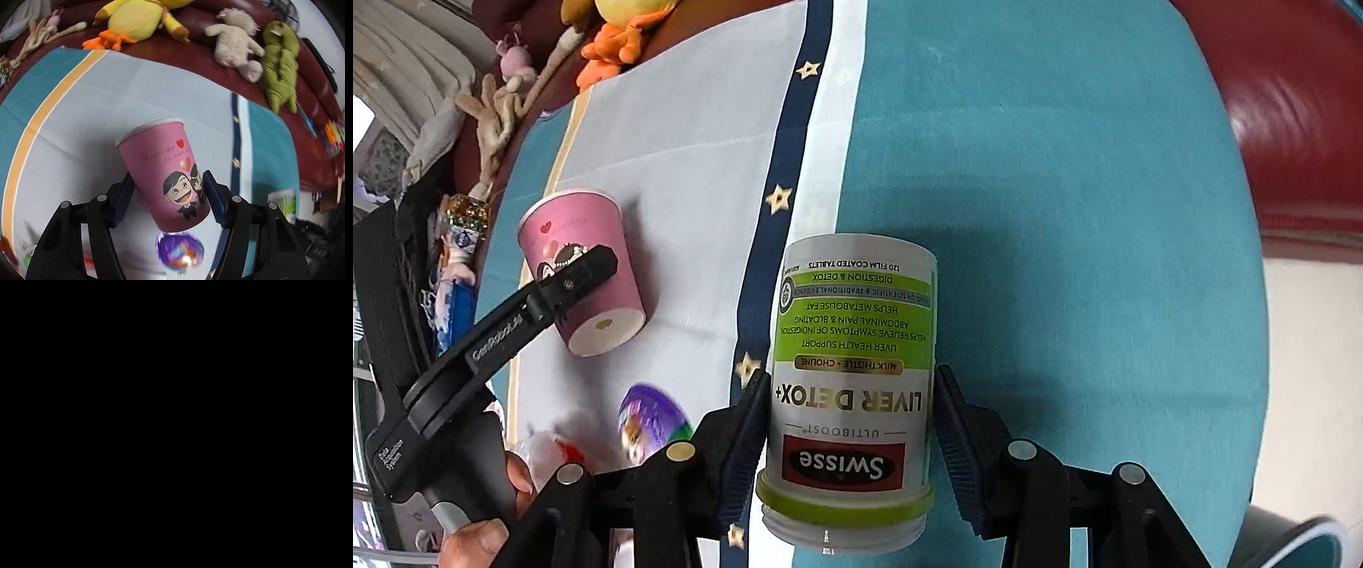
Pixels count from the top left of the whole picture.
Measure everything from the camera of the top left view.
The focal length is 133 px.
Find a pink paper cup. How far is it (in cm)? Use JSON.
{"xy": [166, 172], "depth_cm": 8.3}
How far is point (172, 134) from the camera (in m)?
0.089
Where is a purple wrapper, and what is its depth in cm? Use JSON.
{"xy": [180, 252], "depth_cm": 10.4}
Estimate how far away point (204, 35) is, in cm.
46.0
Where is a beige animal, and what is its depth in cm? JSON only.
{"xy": [235, 43], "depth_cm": 39.8}
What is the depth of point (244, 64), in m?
0.365
